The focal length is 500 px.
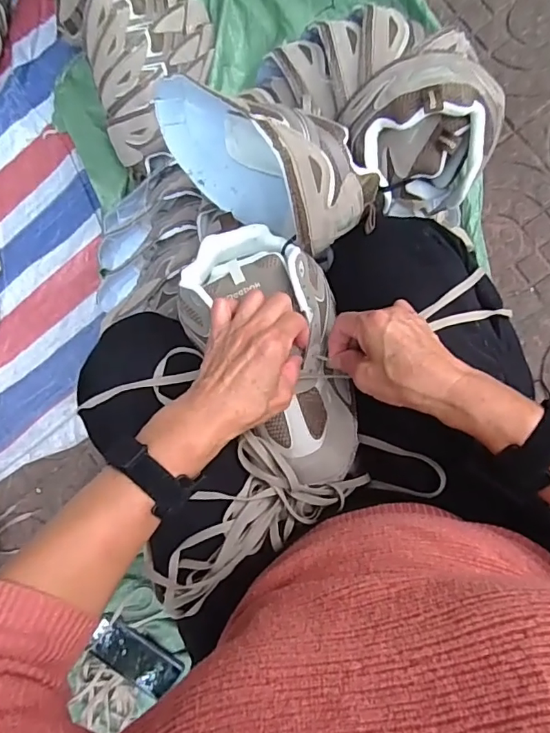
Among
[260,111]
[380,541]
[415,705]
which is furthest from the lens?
[260,111]

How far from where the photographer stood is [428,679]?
0.679 ft

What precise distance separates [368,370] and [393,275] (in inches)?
6.39

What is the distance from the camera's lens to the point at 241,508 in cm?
45.8

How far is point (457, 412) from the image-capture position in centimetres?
35.8

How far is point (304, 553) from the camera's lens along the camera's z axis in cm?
35.7

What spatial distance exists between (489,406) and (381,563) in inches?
5.09

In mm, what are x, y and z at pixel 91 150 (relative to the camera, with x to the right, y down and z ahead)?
(-303, -356, 830)

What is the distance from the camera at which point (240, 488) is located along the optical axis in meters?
0.465

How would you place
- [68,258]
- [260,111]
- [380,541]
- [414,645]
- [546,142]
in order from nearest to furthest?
[414,645] → [380,541] → [260,111] → [546,142] → [68,258]

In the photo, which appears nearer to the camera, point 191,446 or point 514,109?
point 191,446

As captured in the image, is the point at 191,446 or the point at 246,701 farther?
the point at 191,446

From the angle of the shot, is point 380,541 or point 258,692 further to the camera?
point 380,541

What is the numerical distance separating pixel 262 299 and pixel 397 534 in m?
0.218

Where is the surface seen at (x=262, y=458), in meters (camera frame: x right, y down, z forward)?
(-0.011, 0.084, 0.462)

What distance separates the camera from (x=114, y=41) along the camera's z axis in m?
0.702

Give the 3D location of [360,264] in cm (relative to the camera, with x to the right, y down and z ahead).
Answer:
(9.0, -10.8, 53.3)

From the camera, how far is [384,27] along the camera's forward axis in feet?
1.572

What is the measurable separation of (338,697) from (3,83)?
1.063 m

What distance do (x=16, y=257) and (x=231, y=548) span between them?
0.732 meters

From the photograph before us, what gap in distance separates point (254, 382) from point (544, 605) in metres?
0.236

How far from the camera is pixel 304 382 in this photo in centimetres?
46.2

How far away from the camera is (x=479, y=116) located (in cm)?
43.7
